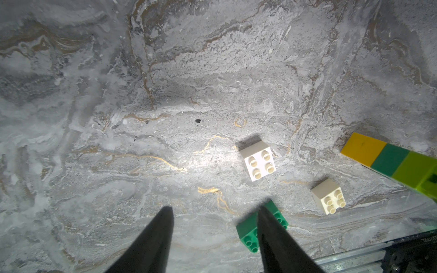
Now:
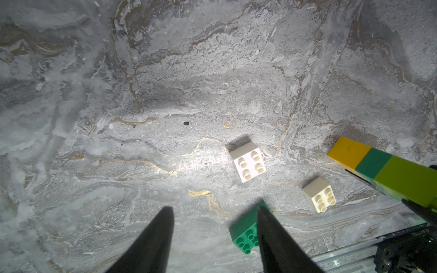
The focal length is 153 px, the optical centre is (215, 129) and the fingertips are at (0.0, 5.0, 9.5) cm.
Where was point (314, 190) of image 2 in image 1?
[323, 192]
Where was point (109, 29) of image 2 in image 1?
[126, 26]
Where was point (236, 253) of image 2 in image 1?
[242, 251]
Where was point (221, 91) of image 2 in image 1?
[233, 89]
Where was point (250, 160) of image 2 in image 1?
[260, 159]
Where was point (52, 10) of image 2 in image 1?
[71, 7]
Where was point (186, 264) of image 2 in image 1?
[193, 259]
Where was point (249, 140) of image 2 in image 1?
[259, 140]
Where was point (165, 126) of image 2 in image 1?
[177, 123]
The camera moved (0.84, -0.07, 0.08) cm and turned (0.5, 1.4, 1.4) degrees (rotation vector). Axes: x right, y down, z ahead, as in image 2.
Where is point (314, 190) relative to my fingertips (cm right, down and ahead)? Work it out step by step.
Same point in image 1: (323, 192)
Lens distortion: small
Without the rotation = (323, 192) rotated by (-0.5, -1.4, -1.4) degrees = (319, 190)
Disparity in x = 319 − 314 = 5 px, too small to triangulate
Depth by eye ≈ 21.7 cm
Right of the camera ≈ 14.1 cm
Down from the camera ≈ 8.1 cm
Offset = (right, down, depth) − fingertips = (14.1, 8.1, 21.7) − (0.0, 5.0, 9.5) = (14.1, 3.1, 12.2) cm
Is that point where the fingertips would close? no
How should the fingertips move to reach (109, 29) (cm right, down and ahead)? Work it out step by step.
Same point in image 1: (126, 26)
Lens distortion: small
Without the rotation = (126, 26) rotated by (-0.5, -1.4, -1.4) degrees = (119, 29)
Disparity in x = 119 − 109 = 10 px
Pixels from centre = 119 − 215 = -96 px
Depth = (focal length × move right − pixels from centre × move ahead) / disparity = (153 × 0.84 − (-96) × 0.08) / 10 = (128.52 − (-7.68)) / 10 = 136.2 / 10 = 13.6 cm
Right of the camera ≈ -9.4 cm
Down from the camera ≈ -8.3 cm
Offset = (right, down, depth) − fingertips = (-9.4, -8.3, 13.6) − (0.0, 5.0, 9.5) = (-9.4, -13.3, 4.1) cm
Is that point where the fingertips would close? no
